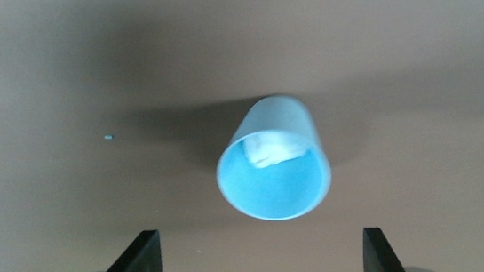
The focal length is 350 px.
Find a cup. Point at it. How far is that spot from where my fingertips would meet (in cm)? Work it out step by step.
Where the fingertips would meet: at (263, 233), depth ≈ 16.4 cm
Cup: at (273, 168), depth ≈ 30.6 cm
Forward = object depth - fingertip depth = 30.6 - 16.4 = 14.2 cm
Right of the fingertips ≈ -0.1 cm
Down from the fingertips ≈ -0.6 cm
Straight-line distance = sqrt(forward^2 + right^2 + down^2) = sqrt(14.2^2 + (-0.1)^2 + (-0.6)^2) = 14.2 cm
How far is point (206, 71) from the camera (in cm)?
29.4
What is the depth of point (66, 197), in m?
0.36
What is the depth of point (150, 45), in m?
0.29
